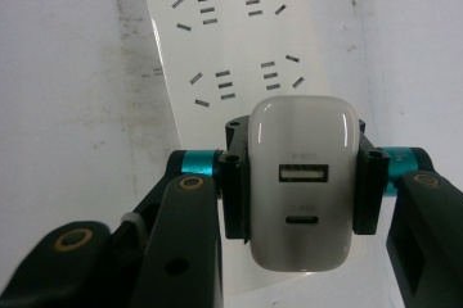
**Question:** Would the white charger make it through a 0.9 inches-wide passage?
**Answer:** No.

